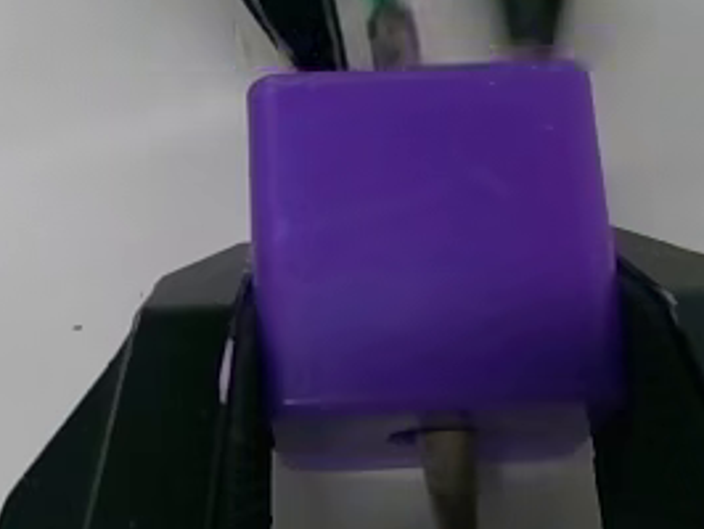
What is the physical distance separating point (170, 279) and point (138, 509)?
0.03 metres

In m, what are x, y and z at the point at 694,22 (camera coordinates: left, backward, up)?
(-0.038, -0.113, 0.027)

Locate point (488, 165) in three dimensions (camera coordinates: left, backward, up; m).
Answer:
(-0.011, -0.082, 0.008)

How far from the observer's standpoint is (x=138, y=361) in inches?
2.86

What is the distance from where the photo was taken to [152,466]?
0.213 ft

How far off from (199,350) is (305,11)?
3.2cm

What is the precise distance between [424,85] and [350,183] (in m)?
0.01

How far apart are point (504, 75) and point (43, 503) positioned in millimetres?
48

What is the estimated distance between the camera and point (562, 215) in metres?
0.08

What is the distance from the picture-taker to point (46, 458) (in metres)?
0.07

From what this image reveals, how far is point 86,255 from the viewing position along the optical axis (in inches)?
4.26

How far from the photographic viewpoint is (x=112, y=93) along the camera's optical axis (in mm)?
114

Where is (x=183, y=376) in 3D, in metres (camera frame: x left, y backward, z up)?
(0.011, -0.071, -0.008)

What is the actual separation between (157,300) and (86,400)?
0.01 meters

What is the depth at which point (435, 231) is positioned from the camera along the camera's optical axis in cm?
8.1

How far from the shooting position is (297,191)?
0.270ft

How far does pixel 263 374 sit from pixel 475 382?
1.6 centimetres

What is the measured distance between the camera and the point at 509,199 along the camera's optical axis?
0.08 meters
